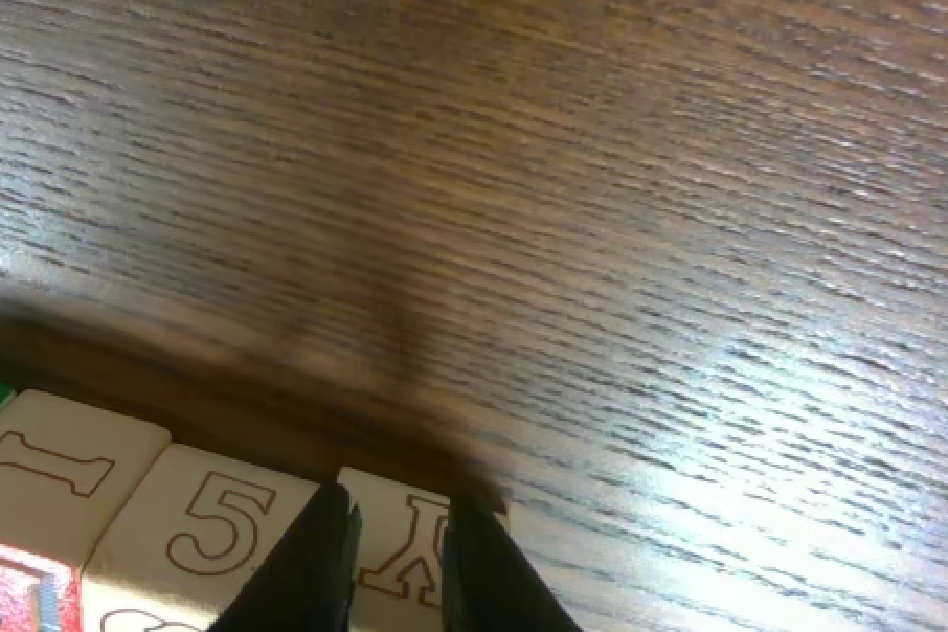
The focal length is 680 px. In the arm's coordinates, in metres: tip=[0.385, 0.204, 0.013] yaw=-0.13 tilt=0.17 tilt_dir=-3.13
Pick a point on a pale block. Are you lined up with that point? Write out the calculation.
Pale block: at (212, 511)
Going straight down, the gripper lands at: (414, 426)
Gap right in the image ~ -0.030 m
Gap up in the image ~ -0.010 m
Image right, in the arm's axes = (cos(yaw), sin(yaw)) = (cos(-0.13), sin(-0.13)) = (0.992, -0.130)
Image up, in the arm's axes = (-sin(yaw), cos(yaw)) = (0.130, 0.992)
Move = gap right * image right + gap up * image up = -0.030 * (0.992, -0.130) + (-0.010) * (0.130, 0.992) = (-0.031, -0.006) m
Target = tip + move = (0.385, 0.204) + (-0.031, -0.006) = (0.354, 0.198) m
Distance to move = sqrt((-0.031)**2 + (-0.006)**2) = 0.032 m
Lined up (within 0.02 m)? 0.032 >= 0.02, so no
